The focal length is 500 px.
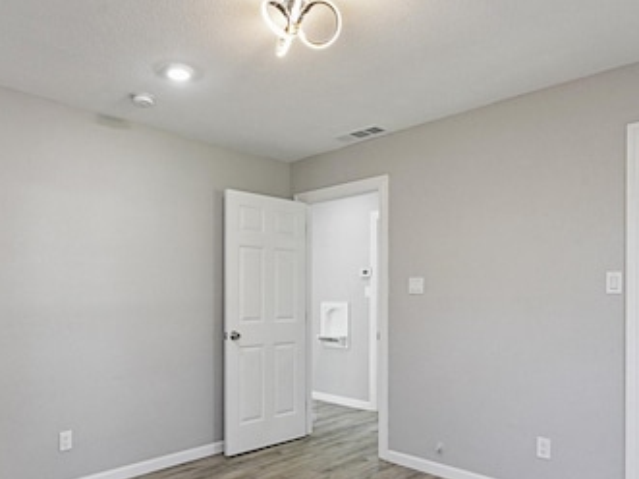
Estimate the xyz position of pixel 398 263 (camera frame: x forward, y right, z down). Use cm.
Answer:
(390, 60, 21)

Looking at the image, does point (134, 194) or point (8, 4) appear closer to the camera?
point (8, 4)

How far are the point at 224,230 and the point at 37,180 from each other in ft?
4.58

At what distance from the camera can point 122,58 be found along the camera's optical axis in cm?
274

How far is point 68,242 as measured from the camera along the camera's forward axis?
3235mm

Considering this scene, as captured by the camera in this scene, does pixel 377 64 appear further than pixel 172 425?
No

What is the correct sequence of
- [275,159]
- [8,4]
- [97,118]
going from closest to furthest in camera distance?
[8,4], [97,118], [275,159]

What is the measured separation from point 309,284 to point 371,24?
2.62 metres

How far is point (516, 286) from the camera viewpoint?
128 inches

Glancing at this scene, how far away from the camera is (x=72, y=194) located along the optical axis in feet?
10.8

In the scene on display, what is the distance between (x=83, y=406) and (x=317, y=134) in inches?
103

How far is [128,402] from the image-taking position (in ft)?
11.2

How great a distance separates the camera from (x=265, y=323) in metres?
4.22

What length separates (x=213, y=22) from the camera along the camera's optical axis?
2.42m

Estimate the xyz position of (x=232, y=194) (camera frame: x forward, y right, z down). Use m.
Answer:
(4.10, -0.72, -0.34)

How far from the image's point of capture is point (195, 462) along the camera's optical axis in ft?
12.1

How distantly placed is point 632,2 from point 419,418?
2735 mm

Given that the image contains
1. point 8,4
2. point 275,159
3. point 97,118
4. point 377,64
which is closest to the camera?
point 8,4

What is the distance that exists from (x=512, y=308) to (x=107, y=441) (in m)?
2.88

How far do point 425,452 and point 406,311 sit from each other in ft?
3.44

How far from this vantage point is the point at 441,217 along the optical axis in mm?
3690

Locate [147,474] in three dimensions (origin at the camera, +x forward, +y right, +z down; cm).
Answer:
(342, -126, 172)

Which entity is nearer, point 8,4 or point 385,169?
point 8,4
